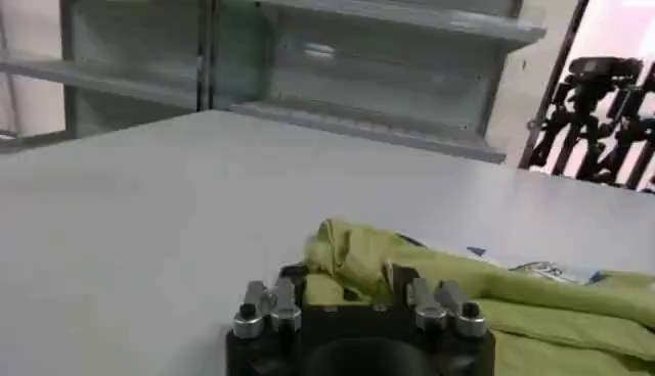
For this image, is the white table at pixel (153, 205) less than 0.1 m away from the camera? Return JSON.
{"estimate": false}
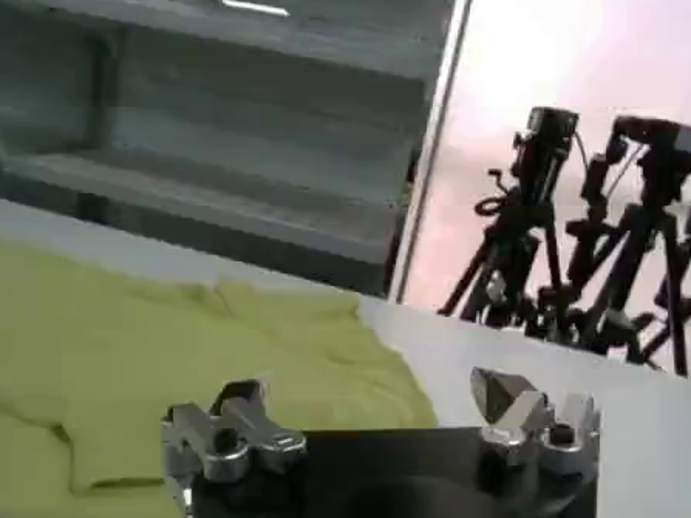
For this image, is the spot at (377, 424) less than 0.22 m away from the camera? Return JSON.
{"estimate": false}
